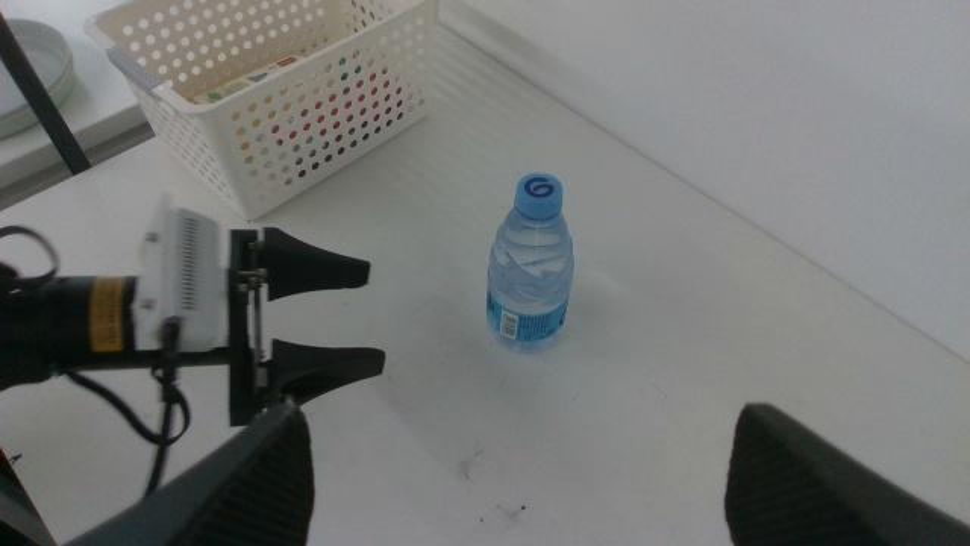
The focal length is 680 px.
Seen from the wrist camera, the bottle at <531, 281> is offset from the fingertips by 0.025 meters to the right.
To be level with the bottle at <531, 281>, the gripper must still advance 0.358 meters.
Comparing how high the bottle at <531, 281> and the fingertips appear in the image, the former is higher.
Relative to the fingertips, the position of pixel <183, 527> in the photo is lower.
